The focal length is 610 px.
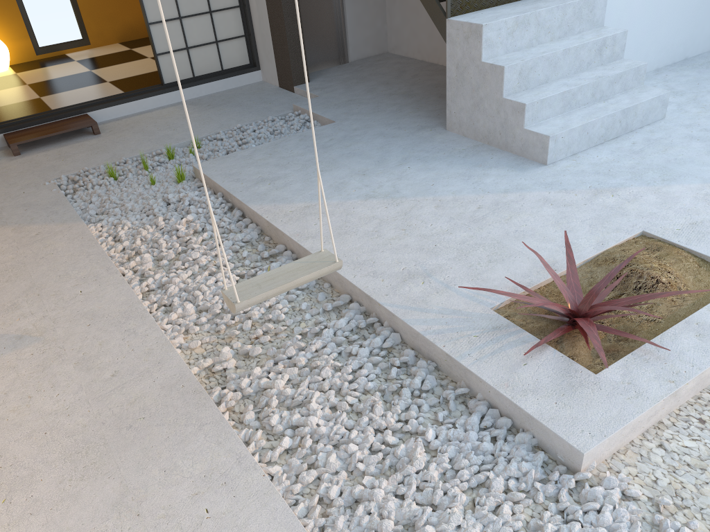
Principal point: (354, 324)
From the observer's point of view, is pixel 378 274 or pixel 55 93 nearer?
pixel 378 274

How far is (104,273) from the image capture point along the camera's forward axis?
10.7 feet

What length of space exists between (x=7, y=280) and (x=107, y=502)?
186cm

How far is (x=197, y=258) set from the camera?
10.9 ft

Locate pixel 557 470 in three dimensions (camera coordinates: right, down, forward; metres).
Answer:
(0.66, 0.48, 2.01)

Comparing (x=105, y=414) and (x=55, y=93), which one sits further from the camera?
(x=55, y=93)

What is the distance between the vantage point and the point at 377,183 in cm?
375

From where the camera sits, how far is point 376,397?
2.34m

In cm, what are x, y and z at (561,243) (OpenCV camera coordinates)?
(100, -39, 298)

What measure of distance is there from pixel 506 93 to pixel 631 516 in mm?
2838

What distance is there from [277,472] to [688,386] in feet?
4.85

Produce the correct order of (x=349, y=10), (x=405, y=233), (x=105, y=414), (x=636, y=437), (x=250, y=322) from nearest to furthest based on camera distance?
(x=636, y=437) < (x=105, y=414) < (x=250, y=322) < (x=405, y=233) < (x=349, y=10)

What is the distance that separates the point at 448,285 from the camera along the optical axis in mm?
2772

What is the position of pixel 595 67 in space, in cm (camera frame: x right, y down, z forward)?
(164, -175, 417)

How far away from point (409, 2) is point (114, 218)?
3.75 meters

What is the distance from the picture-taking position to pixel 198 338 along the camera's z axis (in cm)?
280

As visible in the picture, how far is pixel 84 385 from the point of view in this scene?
252cm

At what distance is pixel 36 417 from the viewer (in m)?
2.39

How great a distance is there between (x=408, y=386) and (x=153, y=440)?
0.97m

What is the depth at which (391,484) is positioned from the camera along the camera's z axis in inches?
79.4

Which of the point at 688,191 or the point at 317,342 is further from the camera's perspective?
the point at 688,191

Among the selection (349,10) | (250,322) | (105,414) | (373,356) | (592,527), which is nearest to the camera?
(592,527)

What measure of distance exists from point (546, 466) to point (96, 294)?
230 centimetres
